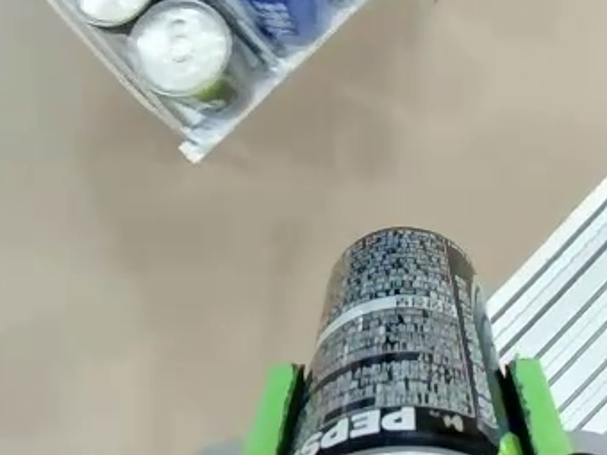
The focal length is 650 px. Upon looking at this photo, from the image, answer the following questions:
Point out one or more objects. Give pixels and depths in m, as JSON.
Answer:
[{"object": "black Pepsi can", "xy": [397, 377], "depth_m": 0.117}]

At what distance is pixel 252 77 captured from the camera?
42.4 centimetres

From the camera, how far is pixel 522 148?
44.1cm

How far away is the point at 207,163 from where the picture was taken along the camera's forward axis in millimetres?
455

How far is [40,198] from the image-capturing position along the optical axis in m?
0.464

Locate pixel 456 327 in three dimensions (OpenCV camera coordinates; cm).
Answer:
(3.3, 2.2, 13.8)

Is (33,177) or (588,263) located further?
(588,263)

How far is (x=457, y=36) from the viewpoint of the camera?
1.438 ft

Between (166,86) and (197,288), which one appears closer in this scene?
(166,86)

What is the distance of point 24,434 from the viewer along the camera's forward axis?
477 mm

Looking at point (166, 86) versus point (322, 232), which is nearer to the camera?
point (166, 86)

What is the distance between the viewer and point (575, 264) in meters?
0.573

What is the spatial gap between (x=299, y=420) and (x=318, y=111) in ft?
1.121

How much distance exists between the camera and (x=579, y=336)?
578 millimetres

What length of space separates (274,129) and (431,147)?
112 millimetres

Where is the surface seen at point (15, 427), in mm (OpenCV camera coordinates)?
(-241, 163, 477)

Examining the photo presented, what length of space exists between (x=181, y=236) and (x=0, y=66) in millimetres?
200

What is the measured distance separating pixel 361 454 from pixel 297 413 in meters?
0.035
